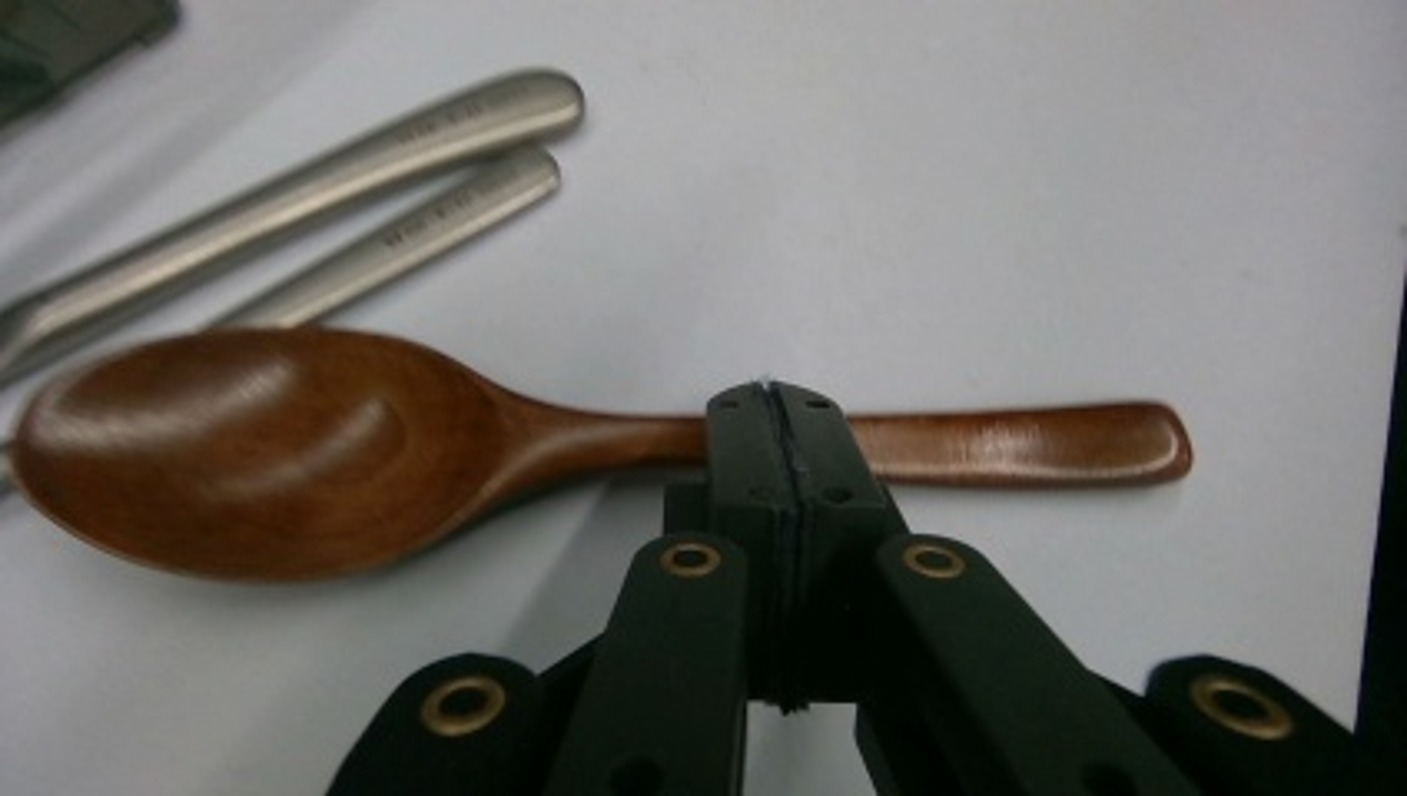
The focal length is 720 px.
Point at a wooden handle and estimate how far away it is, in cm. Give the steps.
Location: (1076, 446)
Edges: (1019, 411), (1022, 484)
Size in pixels = √((1022 - 1019)² + (484 - 411)²) = 73 px
Physical size ≈ 1.3 cm
Depth = focal length · physical size / size in pixels = 720 · 1.3 / 73 = 12.8 cm
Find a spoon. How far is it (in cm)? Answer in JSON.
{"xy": [250, 456], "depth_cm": 10.5}
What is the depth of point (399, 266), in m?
0.135
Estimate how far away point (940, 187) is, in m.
0.160
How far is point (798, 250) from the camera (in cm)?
14.9
